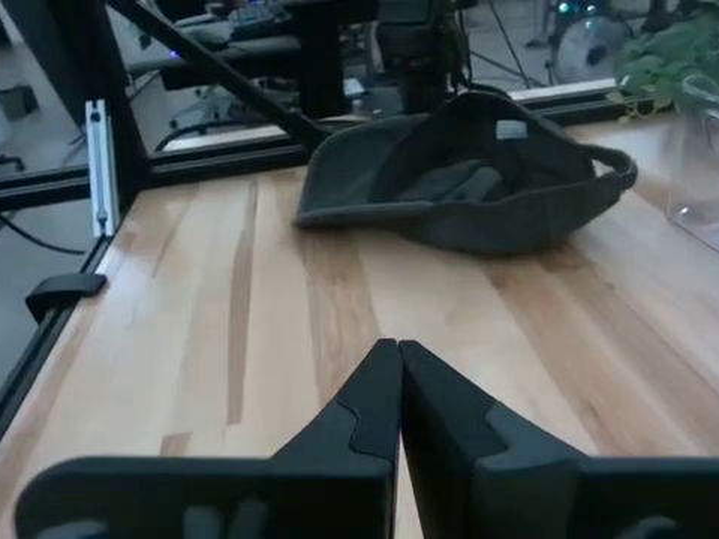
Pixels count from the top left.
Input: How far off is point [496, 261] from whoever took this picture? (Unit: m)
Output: 0.380 m
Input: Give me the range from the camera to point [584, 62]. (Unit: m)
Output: 3.000 m
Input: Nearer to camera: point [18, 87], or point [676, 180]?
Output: Point [676, 180]
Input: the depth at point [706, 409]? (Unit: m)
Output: 0.251 m
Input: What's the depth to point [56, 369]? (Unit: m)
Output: 0.321 m
